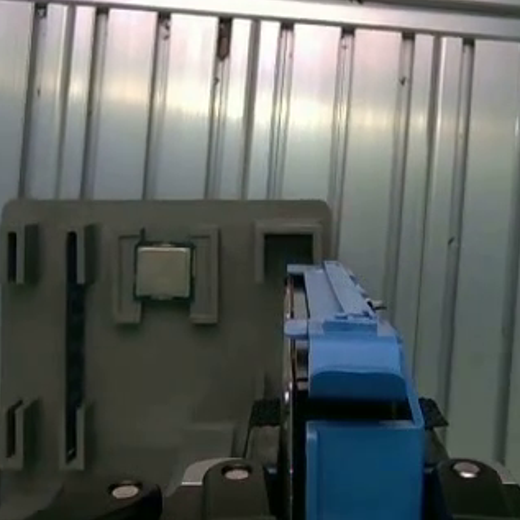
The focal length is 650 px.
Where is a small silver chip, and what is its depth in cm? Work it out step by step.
Location: (163, 266)
Opposite edges: (135, 273), (191, 273)
Size in pixels = 191 − 135 = 56 px
Real size ≈ 3.4 cm
Depth = focal length × real size ÷ size in pixels = 650 × 3.4 ÷ 56 = 39.5 cm
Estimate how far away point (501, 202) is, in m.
0.428
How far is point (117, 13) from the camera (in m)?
0.420
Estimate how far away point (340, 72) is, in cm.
42.7
